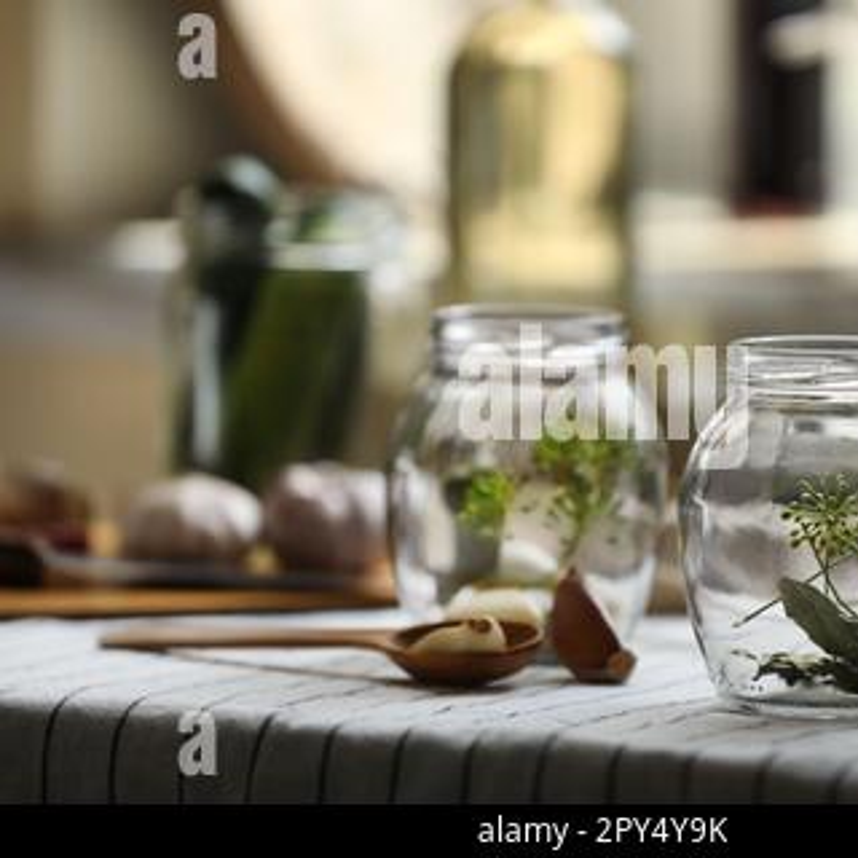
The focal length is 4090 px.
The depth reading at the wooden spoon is 143 centimeters.
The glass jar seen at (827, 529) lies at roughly 132 centimeters from the camera.
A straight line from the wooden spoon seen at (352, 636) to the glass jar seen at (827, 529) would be 20 centimeters long.
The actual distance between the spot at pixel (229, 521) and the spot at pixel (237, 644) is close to 19 centimeters.
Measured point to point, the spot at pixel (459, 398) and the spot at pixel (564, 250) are 50 centimeters apart.
